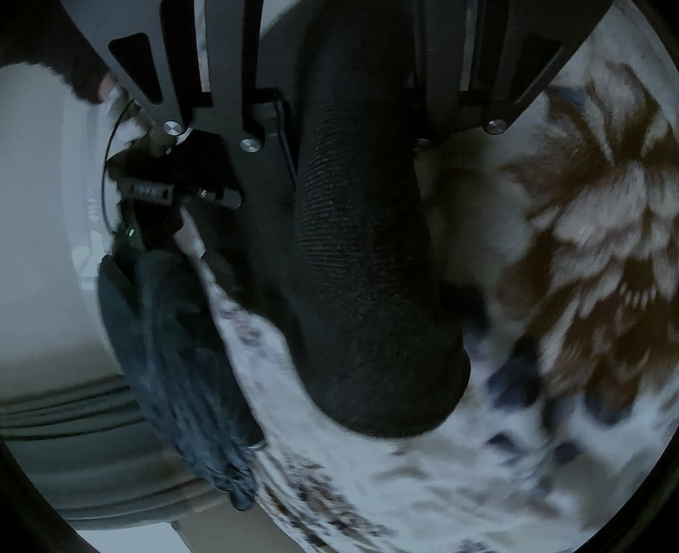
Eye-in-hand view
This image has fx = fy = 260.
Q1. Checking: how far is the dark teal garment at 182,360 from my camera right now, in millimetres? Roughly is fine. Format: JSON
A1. {"estimate_mm": 401}

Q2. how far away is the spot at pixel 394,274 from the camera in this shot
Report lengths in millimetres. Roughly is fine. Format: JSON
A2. {"estimate_mm": 68}

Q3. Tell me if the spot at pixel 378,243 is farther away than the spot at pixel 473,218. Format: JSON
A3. {"estimate": false}

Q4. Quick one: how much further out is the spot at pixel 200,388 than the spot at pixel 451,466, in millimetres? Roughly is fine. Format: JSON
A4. {"estimate_mm": 280}

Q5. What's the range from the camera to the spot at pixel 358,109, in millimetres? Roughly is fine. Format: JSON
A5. {"estimate_mm": 64}

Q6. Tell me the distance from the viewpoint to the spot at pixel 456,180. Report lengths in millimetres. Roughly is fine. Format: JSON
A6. {"estimate_mm": 109}

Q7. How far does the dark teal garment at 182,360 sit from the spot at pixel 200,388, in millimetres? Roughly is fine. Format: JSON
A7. {"estimate_mm": 63}

